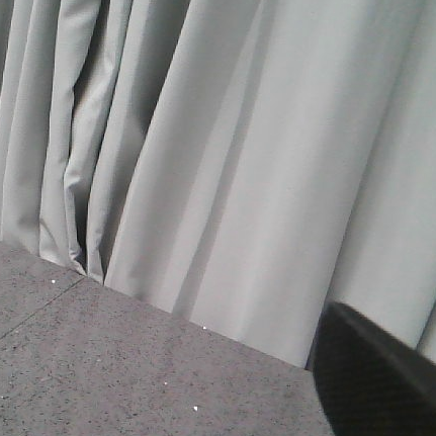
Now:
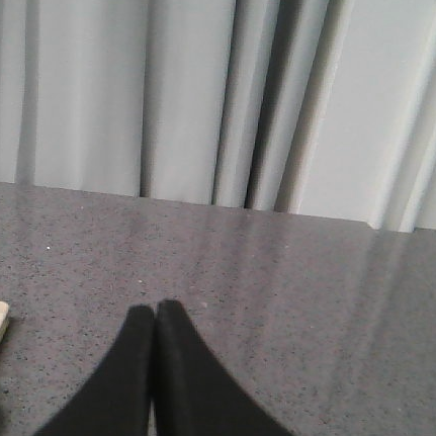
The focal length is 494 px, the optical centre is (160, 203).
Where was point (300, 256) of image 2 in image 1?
out of view
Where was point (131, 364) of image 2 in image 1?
on the gripper
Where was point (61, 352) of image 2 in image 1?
out of view
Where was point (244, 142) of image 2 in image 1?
out of view
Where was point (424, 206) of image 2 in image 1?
out of view
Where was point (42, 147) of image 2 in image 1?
[210, 282]
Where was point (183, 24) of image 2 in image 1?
[406, 195]
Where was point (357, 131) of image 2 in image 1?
out of view
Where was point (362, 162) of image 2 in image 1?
out of view
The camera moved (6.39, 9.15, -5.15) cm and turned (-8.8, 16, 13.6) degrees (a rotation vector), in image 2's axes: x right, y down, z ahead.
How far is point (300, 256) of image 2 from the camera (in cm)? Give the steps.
Same point in image 1: out of view, so can't triangulate
Estimated depth ≈ 61.6 cm
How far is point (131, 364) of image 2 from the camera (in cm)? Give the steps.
Same point in image 1: it moves with the camera, so can't triangulate
Estimated depth ≈ 8.6 cm
